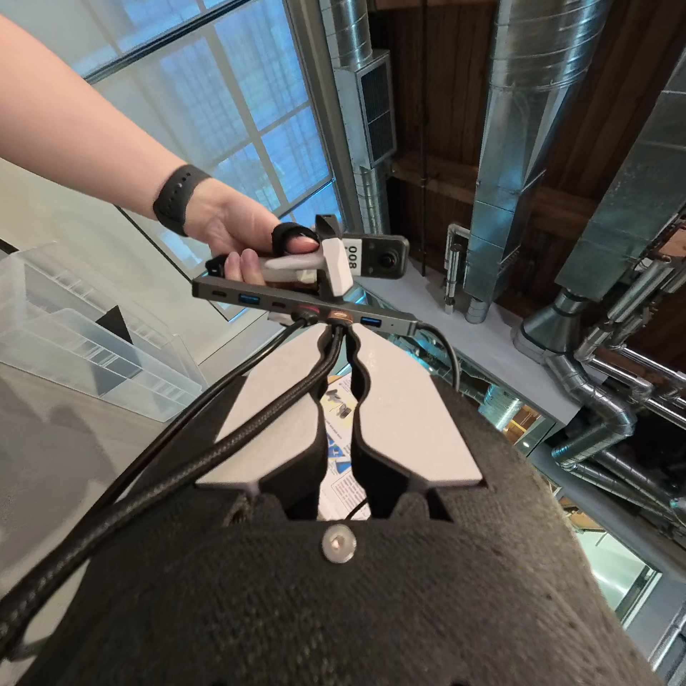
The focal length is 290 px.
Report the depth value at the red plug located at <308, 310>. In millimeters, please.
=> 167 mm, roughly.
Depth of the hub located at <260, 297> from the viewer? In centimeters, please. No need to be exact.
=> Roughly 17 cm.
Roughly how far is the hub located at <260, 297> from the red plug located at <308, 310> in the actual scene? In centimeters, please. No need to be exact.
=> 3 cm
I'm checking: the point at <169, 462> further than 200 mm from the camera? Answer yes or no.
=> no
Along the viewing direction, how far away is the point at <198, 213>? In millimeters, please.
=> Close to 264 mm.
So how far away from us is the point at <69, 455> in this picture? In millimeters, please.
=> I'd say 328 mm.
